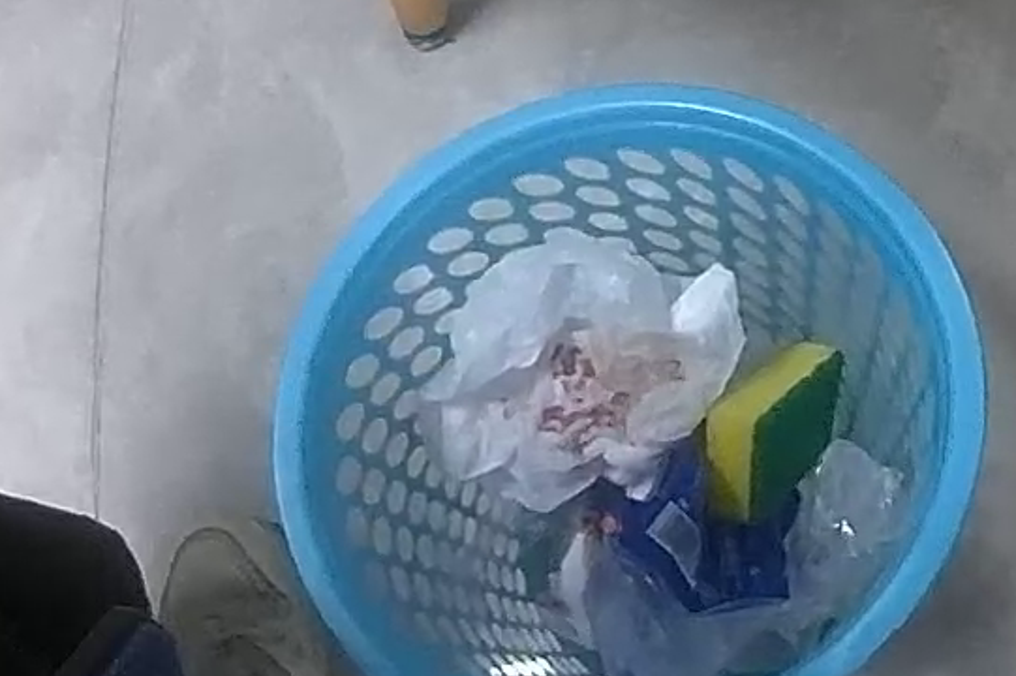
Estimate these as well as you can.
Any idea how wide the white plastic bag at <583, 361> is?
Answer:
The real width of the white plastic bag at <583, 361> is roughly 5 inches.
what is distance between the yellow sponge at <770, 421> and the white plastic bag at <583, 361>
Answer:
A string stretched from the yellow sponge at <770, 421> to the white plastic bag at <583, 361> would measure 3 inches.
